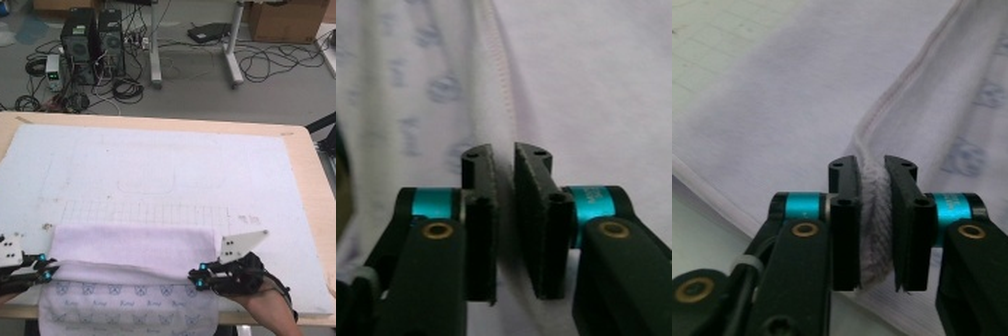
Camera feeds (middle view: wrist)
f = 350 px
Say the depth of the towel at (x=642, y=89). 0.186 m
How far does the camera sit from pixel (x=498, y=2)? 0.243 m
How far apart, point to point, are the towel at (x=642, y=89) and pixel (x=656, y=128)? 0.026 m
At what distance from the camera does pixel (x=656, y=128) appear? 0.172 m
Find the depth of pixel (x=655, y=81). 0.189 m
